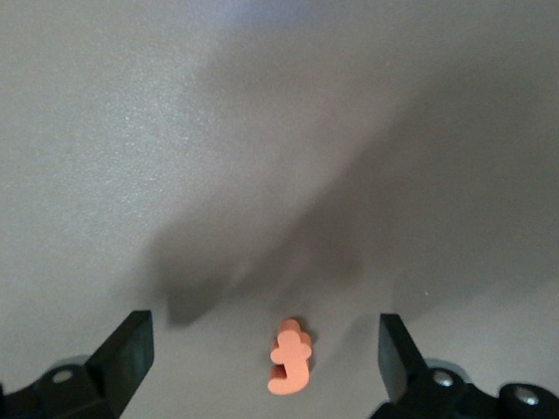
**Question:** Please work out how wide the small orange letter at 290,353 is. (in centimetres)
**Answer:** 1.5 cm

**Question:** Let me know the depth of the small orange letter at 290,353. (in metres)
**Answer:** 0.153 m

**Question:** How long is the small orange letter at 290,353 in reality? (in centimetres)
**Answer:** 3.1 cm

